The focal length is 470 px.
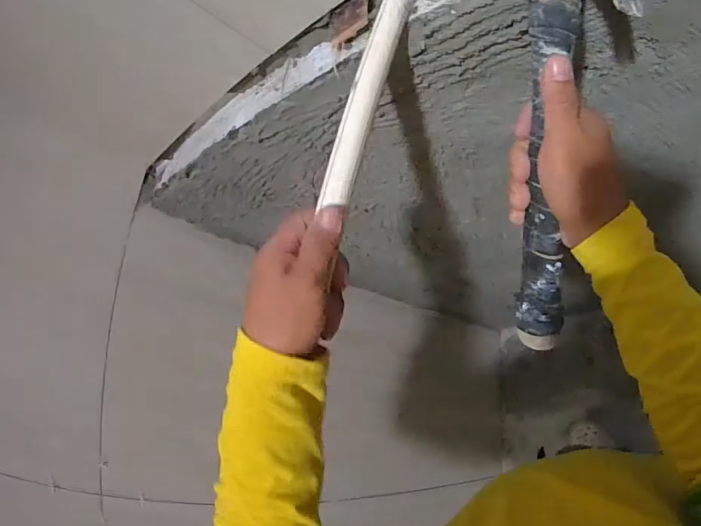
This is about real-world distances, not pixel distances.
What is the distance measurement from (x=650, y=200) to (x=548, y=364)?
2.937 ft

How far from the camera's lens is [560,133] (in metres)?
0.27

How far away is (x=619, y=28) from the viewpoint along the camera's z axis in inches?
12.41

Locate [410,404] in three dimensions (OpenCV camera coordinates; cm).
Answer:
(14.6, 38.3, 121.9)

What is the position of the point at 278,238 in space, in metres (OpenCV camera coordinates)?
(-0.055, -0.017, 0.348)

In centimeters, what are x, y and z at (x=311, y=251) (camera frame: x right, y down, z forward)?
(-2.8, -0.8, 33.7)

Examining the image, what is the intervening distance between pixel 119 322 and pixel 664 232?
1.00 meters

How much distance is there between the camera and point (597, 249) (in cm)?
27.6

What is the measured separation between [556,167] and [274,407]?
0.833 ft

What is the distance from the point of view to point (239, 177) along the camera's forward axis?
2.161 ft

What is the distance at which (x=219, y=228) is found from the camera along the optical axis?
840 mm

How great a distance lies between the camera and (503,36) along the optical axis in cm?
35.0

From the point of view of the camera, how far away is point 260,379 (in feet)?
1.04

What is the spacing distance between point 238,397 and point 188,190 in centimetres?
49.6

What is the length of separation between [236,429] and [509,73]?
386 millimetres

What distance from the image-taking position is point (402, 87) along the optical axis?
0.44 meters

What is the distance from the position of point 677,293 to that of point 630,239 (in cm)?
5.0

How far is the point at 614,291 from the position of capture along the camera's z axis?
0.914 feet
